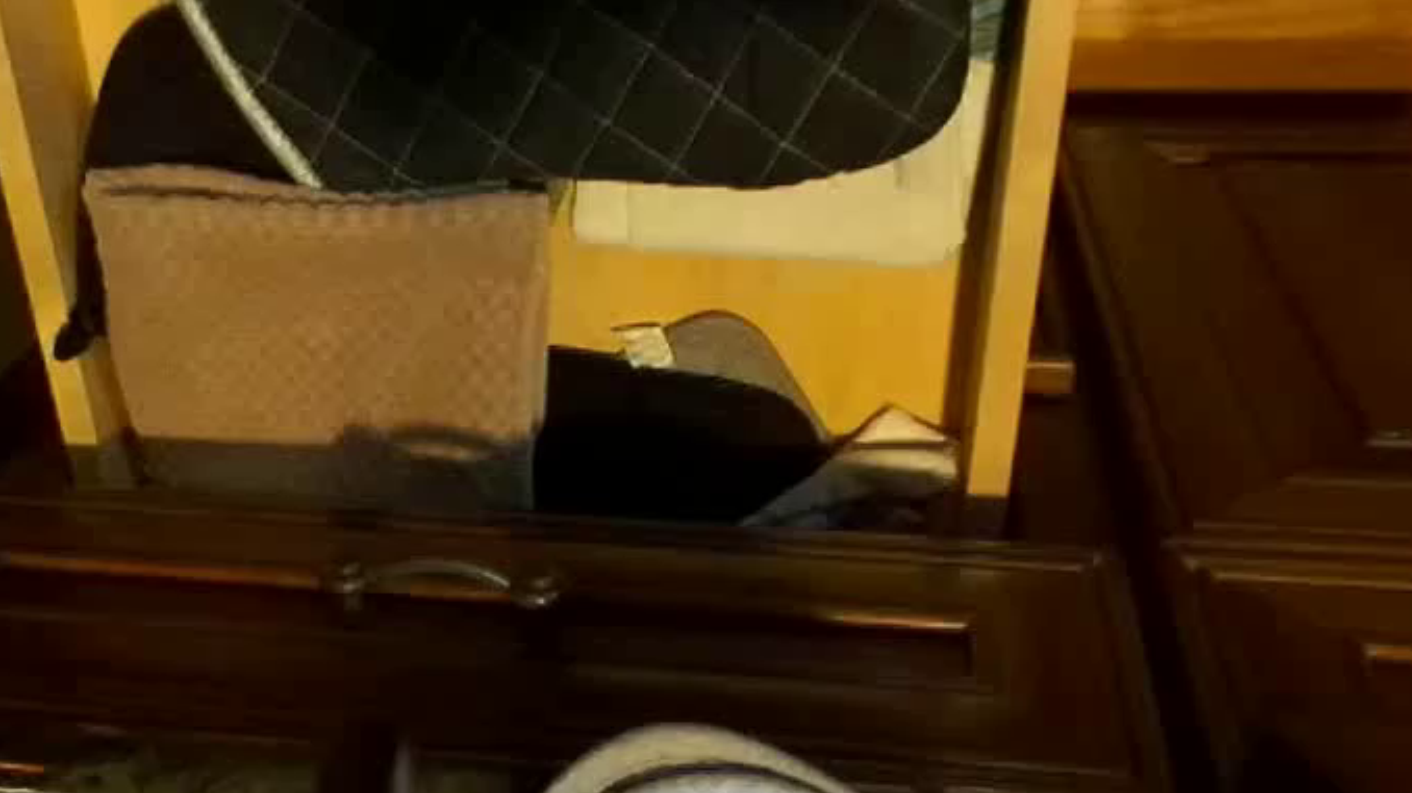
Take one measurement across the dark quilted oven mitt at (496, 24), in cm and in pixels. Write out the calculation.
Actual size ≈ 31.6 cm
Opposite edges: (190, 24), (967, 24)
Apparent size = 967 - 190 = 777 px
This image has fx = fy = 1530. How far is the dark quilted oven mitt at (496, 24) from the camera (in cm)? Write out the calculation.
Depth = focal length * actual size / apparent size = 1530 * 31.6 / 777 = 62.2 cm
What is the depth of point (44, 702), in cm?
54.8
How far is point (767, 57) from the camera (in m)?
0.60
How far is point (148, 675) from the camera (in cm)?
56.1
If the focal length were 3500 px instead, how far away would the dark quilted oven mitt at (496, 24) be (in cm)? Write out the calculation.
Depth = focal length * actual size / apparent size = 3500 * 31.6 / 777 = 142.3 cm
